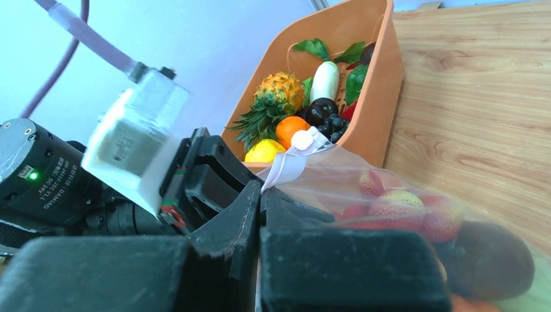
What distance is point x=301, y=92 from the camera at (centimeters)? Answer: Depth: 54.9 centimeters.
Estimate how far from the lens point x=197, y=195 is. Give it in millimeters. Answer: 158 millimeters from the camera.
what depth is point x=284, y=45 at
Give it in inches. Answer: Approximately 25.5 inches.
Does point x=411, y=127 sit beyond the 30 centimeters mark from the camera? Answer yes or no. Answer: Yes.
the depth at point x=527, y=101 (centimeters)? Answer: About 40.7 centimeters.
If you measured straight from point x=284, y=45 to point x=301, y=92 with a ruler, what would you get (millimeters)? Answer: About 168 millimeters, straight-line.
